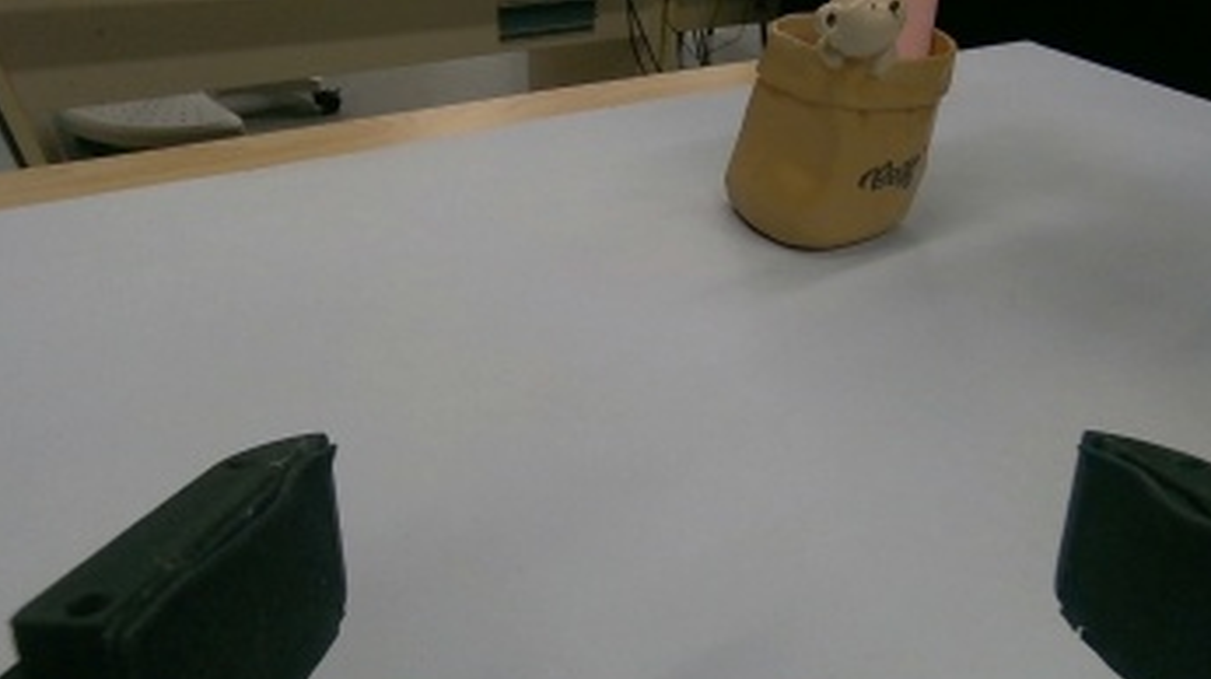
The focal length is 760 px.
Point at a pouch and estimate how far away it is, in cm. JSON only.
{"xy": [834, 141], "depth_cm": 29.4}
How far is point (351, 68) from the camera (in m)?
1.375
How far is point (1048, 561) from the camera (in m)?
0.202
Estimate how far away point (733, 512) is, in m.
0.209
